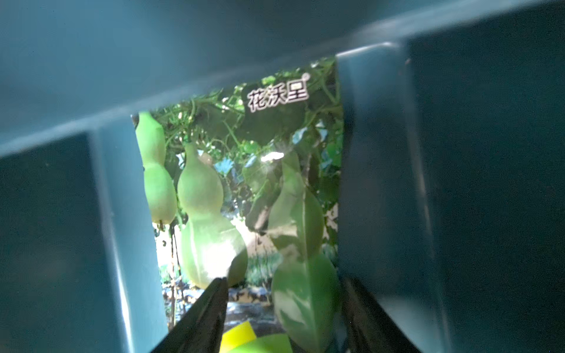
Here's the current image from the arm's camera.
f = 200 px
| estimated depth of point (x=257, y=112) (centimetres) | 9 |
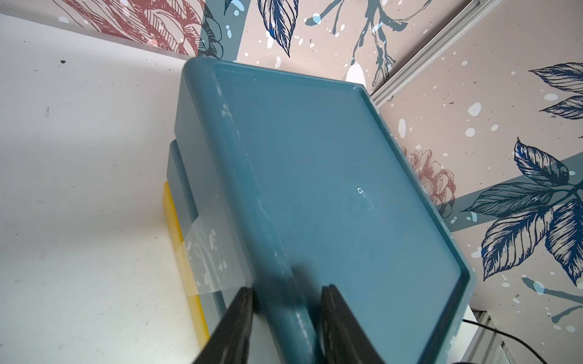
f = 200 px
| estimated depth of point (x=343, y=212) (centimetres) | 13 |
